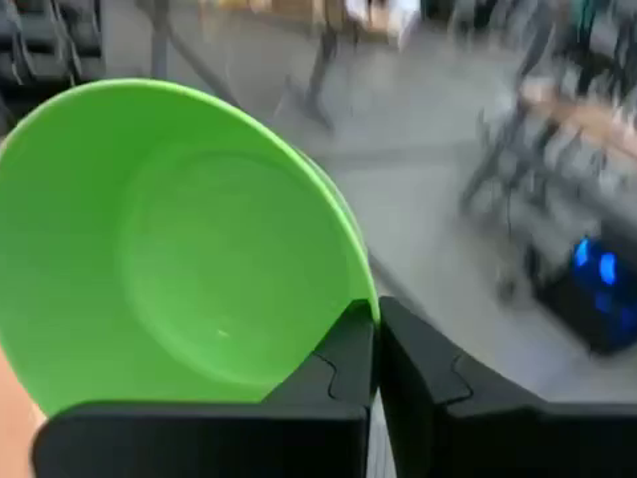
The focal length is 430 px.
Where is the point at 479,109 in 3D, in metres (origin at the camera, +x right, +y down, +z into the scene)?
(1.468, -1.176, 3.857)

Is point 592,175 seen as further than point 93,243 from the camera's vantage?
Yes

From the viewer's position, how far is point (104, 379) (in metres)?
0.142

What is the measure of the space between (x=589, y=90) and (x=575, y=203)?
2.605 feet

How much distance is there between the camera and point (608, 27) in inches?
108.46

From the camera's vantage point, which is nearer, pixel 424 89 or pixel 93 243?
pixel 93 243

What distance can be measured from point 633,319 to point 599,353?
0.259 m

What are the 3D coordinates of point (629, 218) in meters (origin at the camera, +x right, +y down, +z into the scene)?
(1.535, -0.102, 2.056)

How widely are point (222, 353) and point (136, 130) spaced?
8.0 centimetres

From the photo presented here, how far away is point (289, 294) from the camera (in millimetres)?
145

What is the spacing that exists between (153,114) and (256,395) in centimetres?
9.6

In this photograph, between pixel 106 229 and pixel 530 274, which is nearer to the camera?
pixel 106 229

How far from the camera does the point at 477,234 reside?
2.498 m

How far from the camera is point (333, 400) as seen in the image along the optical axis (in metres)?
0.058

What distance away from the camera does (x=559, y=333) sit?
2.062 m

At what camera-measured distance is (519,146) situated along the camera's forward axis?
2.443 m

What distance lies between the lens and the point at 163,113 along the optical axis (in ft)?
0.390

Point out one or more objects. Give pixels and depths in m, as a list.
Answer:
- bowl [166, 252]: 0.152 m
